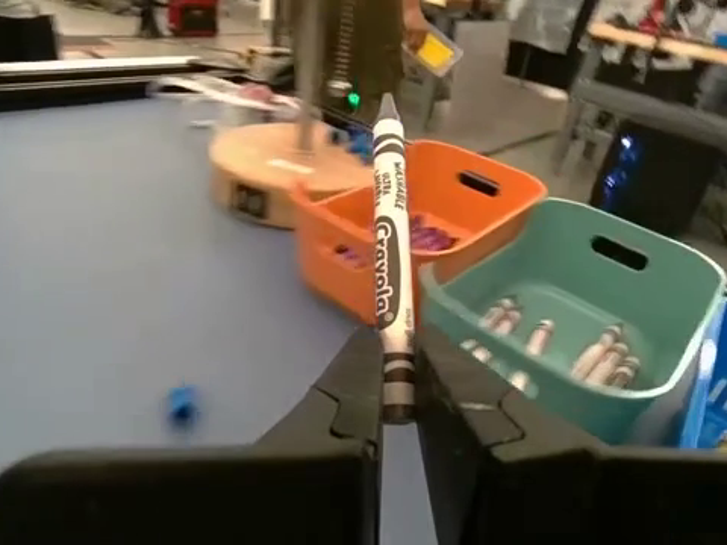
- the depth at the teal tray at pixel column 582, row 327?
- 293 mm.
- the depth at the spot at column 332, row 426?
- 63 mm.
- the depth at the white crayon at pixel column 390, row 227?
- 118 mm.
